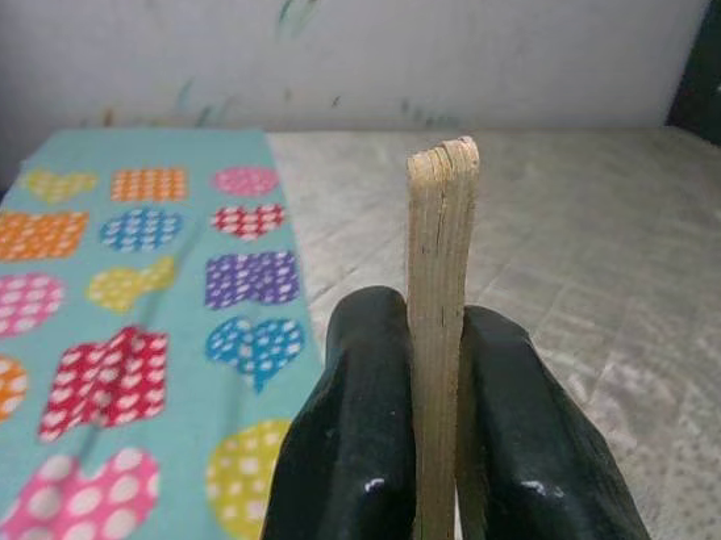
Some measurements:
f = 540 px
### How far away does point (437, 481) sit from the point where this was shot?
Around 0.083 metres.

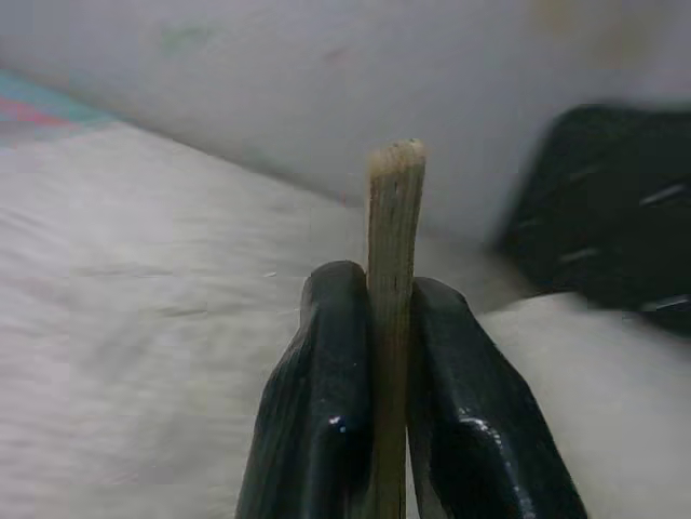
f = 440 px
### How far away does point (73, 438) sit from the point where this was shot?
Around 0.315 metres.

